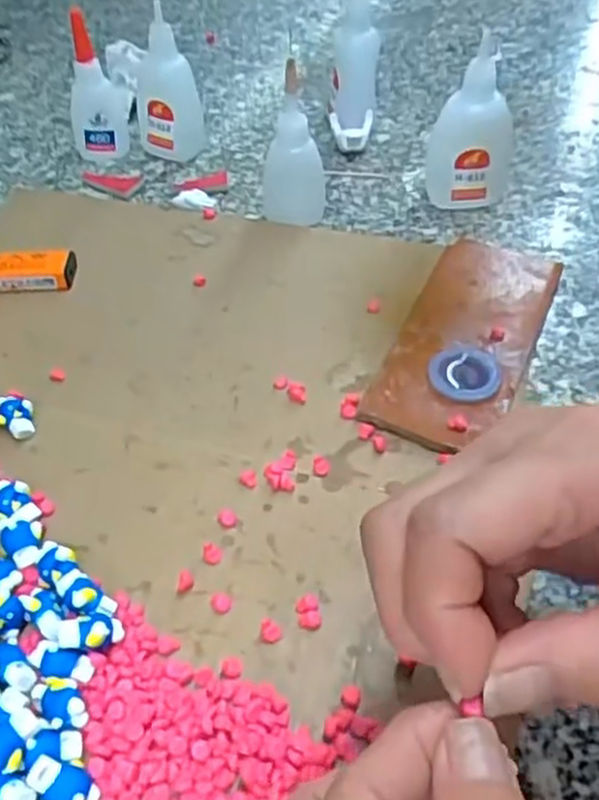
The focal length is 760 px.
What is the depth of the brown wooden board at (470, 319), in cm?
35.7
